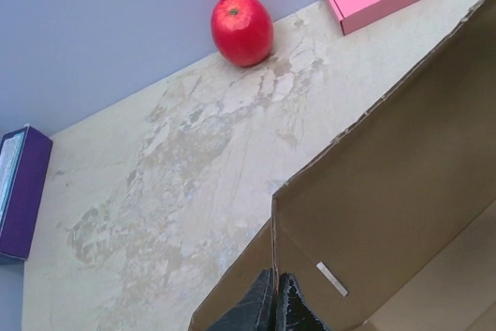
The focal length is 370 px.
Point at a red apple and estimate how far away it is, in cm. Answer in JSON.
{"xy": [241, 22], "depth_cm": 41.7}
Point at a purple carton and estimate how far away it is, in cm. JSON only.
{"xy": [25, 149], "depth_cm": 49.2}
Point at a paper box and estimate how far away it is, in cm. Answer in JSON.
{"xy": [445, 210], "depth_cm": 29.0}
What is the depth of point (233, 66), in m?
0.484
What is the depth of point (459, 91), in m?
0.219
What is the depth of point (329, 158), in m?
0.188
